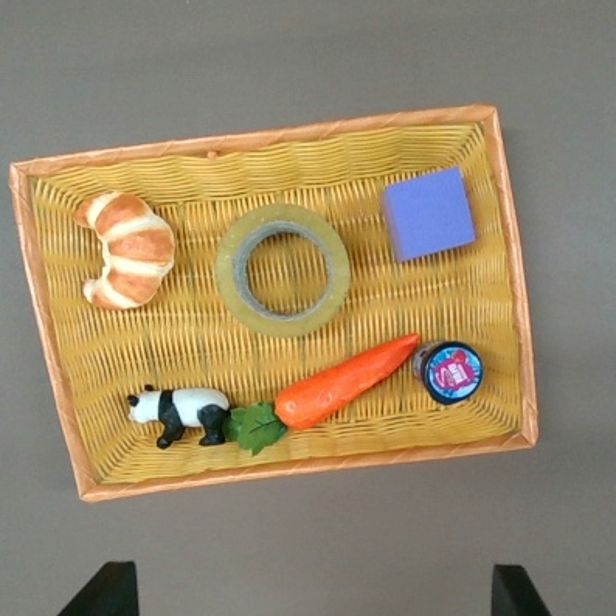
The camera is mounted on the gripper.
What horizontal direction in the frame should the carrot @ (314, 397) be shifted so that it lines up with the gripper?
right
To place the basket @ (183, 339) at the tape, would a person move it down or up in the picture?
up
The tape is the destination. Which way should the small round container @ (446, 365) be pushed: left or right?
left
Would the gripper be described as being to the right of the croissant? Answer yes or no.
yes
